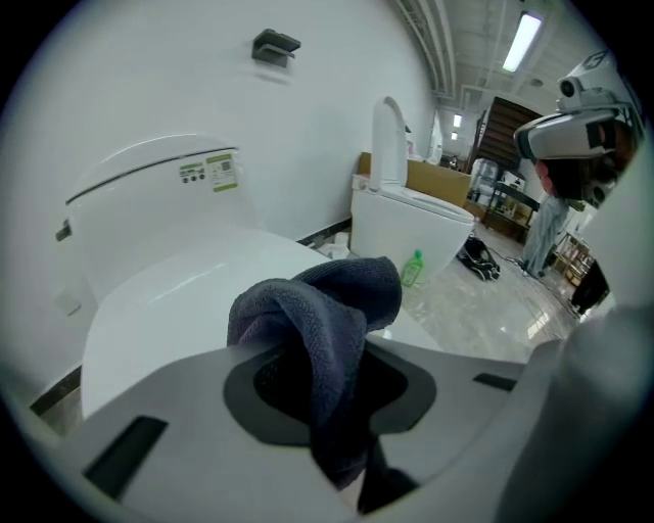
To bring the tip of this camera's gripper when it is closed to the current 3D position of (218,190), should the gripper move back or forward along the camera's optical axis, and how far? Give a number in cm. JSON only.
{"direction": "forward", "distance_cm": 15.2}

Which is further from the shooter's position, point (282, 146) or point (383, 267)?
point (282, 146)

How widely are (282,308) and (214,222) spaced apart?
12.13 inches

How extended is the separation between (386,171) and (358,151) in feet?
1.29

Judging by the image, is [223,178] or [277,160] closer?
[223,178]

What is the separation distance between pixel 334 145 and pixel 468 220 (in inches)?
33.42

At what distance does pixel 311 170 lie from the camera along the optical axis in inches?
31.53

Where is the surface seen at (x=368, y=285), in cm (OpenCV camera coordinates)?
(3.0, 1.9, 10.6)

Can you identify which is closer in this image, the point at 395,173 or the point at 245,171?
the point at 245,171

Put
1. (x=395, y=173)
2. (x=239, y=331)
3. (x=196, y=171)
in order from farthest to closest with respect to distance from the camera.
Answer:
(x=395, y=173) > (x=196, y=171) > (x=239, y=331)

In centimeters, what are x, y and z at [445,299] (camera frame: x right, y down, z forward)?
(66.8, 23.1, 73.0)

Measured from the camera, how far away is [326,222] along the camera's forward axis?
44.26 inches

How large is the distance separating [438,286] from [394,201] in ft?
1.90

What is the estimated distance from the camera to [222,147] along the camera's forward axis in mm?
232

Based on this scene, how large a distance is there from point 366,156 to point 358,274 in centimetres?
125.1

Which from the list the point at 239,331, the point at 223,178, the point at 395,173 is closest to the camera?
the point at 239,331

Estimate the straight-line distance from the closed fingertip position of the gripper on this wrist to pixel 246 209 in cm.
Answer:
32.4

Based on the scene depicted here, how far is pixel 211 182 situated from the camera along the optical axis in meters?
0.25

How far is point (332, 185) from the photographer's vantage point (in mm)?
993

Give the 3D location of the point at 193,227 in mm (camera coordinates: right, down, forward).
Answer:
(-267, -64, 249)

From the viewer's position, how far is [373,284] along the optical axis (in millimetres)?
106

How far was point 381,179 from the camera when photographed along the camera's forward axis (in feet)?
2.26

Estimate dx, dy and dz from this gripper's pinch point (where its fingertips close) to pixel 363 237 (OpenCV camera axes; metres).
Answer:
(0.218, -0.187, 0.821)

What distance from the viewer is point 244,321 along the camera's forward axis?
3.52 inches

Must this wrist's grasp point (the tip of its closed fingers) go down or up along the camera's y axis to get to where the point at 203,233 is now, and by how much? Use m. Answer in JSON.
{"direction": "up", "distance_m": 0.107}

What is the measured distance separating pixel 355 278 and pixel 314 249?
38.15 inches

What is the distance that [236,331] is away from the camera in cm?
9.2
